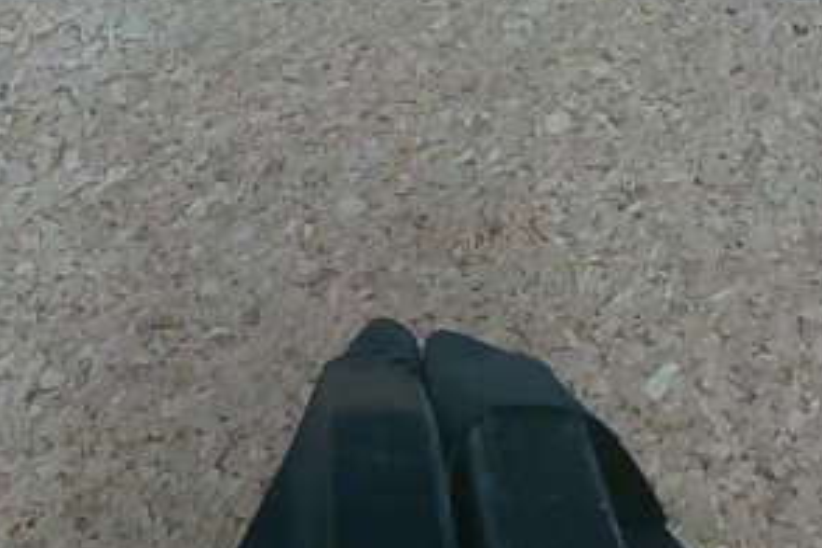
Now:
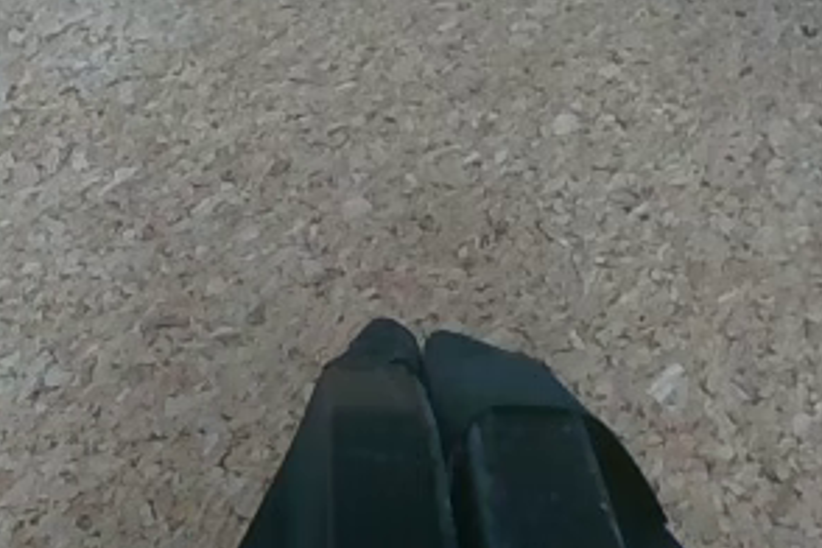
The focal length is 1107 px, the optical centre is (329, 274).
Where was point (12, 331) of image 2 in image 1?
[6, 332]
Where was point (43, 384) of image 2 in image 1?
[38, 385]
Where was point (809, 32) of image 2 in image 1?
[800, 30]
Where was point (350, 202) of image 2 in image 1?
[345, 202]
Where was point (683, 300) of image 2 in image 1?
[678, 299]
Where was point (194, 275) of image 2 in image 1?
[189, 275]
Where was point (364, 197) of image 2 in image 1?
[359, 196]
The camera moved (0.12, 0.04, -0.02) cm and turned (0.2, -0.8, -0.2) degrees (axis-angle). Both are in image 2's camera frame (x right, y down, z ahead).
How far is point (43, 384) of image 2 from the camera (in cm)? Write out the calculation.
Same point in image 1: (38, 385)
Lens distortion: small
Without the rotation = (38, 385) rotated by (-0.2, 0.8, 0.2) degrees = (54, 388)
Parallax in x = 54 - 43 = 11 px
Pixels from centre = 54 - 329 = -275 px
Depth = (focal length * move right - pixels from centre * move ahead) / parallax = (1107 * 0.12 - (-275) * (-0.02)) / 11 = (132.84 - 5.5) / 11 = 127.34 / 11 = 11.6 cm
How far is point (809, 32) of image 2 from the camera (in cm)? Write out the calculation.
Same point in image 1: (800, 30)
Lens distortion: small
Without the rotation = (800, 30) rotated by (-0.2, 0.8, 0.2) degrees = (819, 34)
Parallax in x = 819 - 809 = 10 px
Pixels from centre = 819 - 329 = 490 px
Depth = (focal length * move right - pixels from centre * move ahead) / parallax = (1107 * 0.12 - 490 * (-0.02)) / 10 = (132.84 - (-9.8)) / 10 = 142.64 / 10 = 14.3 cm
